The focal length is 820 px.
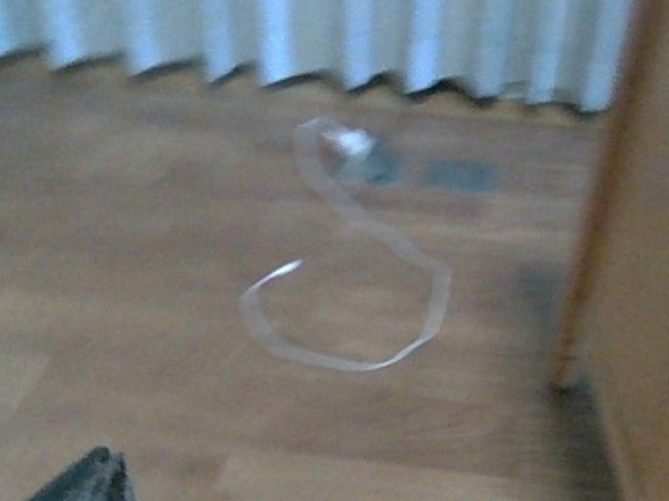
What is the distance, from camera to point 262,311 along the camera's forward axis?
1064 millimetres

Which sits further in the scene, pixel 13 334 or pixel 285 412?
pixel 13 334

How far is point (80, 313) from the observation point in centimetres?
104.8

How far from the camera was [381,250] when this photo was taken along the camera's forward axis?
121.0cm

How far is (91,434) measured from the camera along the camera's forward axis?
865 mm

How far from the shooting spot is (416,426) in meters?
0.88

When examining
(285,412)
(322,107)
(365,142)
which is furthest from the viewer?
(322,107)

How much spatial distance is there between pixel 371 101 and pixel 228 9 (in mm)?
350

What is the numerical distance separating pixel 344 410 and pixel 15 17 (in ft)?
4.37

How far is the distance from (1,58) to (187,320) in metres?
1.10

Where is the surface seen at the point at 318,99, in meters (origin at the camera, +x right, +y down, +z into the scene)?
(-0.032, -0.315, 1.745)

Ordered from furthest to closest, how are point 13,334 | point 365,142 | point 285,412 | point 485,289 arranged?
point 365,142
point 485,289
point 13,334
point 285,412

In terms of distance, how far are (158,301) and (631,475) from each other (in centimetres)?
65.7

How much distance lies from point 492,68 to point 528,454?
107.8 centimetres

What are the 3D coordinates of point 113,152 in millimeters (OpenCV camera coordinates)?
(-390, -172, 1481)

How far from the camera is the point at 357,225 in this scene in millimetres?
1269

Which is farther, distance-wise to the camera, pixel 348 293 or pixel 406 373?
pixel 348 293

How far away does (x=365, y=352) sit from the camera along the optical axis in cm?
99.6

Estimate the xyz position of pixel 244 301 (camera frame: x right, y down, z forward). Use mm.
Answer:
(-118, 69, 1086)

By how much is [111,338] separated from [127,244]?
0.23 meters

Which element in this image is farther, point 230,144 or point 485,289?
point 230,144

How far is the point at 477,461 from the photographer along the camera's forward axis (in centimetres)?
83.8

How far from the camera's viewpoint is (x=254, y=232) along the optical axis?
1.25 metres
